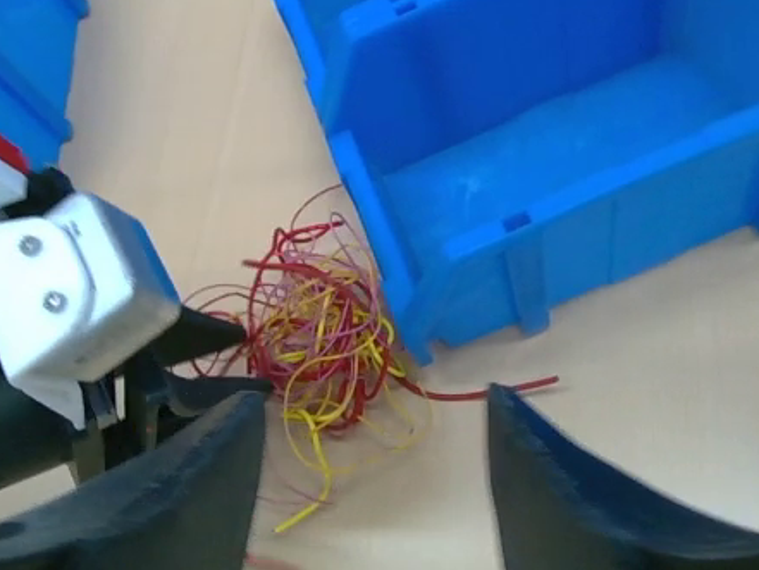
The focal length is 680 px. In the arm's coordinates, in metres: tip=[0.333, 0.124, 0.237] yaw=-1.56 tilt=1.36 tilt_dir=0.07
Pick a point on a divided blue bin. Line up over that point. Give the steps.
Divided blue bin: pixel (625, 83)
Spot straight below the gripper: (501, 550)
Offset right in the picture ≈ 0.100 m
Offset up in the picture ≈ 0.267 m
Picture right, in the arm's axes = (cos(yaw), sin(yaw)) = (cos(-1.56), sin(-1.56)) = (0.011, -1.000)
Picture up, in the arm's axes = (-sin(yaw), cos(yaw)) = (1.000, 0.011)
Move = offset right × picture right + offset up × picture up = 0.100 × (0.011, -1.000) + 0.267 × (1.000, 0.011) = (0.268, -0.097) m
Target = tip + move = (0.333, 0.124) + (0.268, -0.097) = (0.601, 0.027) m
Length of the move = √(0.268² + (-0.097)²) = 0.285 m
Lined up before the move (within 0.02 m)? 0.285 ≥ 0.02, so no
